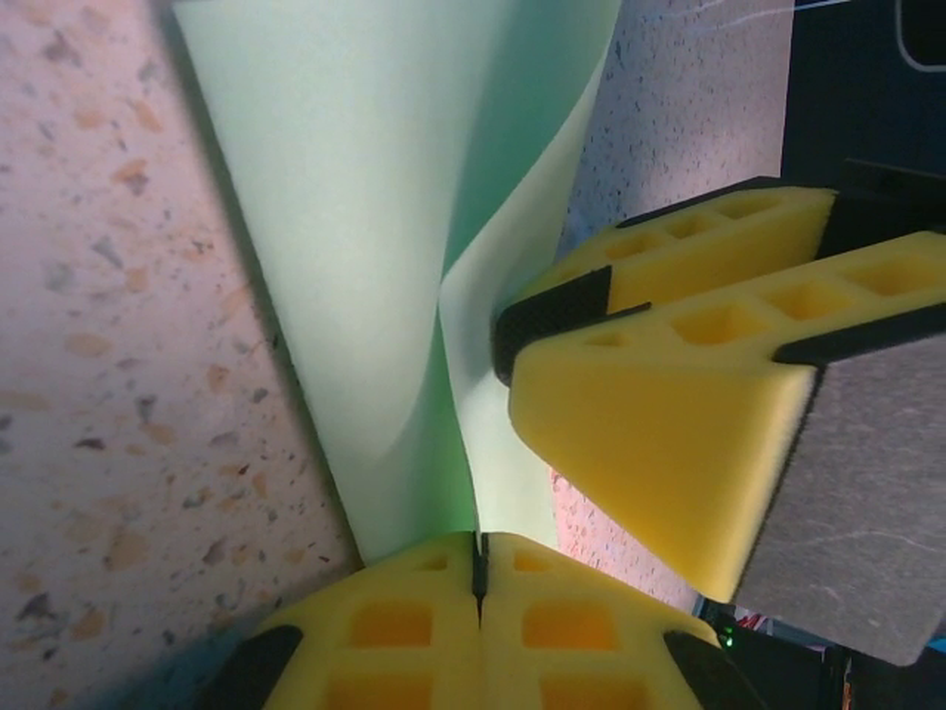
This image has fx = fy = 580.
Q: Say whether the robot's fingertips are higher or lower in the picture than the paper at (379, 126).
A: Lower
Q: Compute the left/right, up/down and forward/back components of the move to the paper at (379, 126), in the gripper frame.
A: Left: 13 mm; up: 65 mm; forward: 11 mm
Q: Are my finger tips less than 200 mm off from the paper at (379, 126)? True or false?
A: True
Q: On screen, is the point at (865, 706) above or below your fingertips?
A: Below
